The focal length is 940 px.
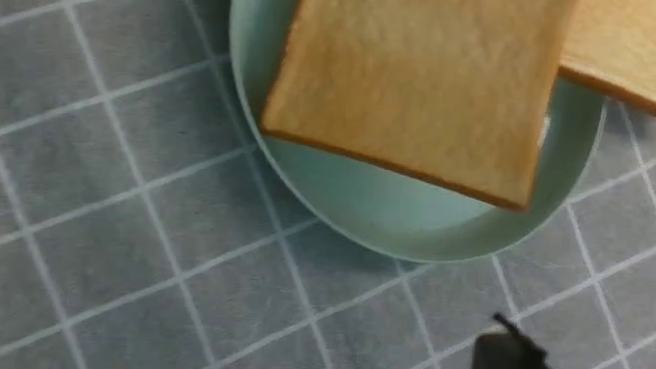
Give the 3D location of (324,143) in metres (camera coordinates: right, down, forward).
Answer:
(-0.001, -0.016, 0.375)

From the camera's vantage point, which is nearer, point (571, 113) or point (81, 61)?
point (81, 61)

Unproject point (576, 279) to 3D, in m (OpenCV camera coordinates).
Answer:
(0.126, 0.048, 0.480)

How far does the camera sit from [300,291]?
0.412 metres

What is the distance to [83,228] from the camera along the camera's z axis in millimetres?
372

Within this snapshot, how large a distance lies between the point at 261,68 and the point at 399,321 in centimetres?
13.3

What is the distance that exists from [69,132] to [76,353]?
0.088 meters

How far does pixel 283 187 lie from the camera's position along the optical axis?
412mm

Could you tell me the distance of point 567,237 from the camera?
0.480m

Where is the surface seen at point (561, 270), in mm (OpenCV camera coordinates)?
(117, 43, 476)

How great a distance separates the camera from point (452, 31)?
39.0 cm

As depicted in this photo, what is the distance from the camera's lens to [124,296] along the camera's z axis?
14.88 inches

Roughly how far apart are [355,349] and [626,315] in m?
0.158

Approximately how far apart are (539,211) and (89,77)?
8.55 inches

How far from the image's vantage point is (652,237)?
504 millimetres

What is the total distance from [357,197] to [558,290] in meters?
0.123

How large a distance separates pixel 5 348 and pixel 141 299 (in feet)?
0.182

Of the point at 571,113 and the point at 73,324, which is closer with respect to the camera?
the point at 73,324

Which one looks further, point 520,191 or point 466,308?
point 466,308

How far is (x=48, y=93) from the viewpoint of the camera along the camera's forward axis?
1.212 feet

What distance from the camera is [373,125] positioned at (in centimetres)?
37.8
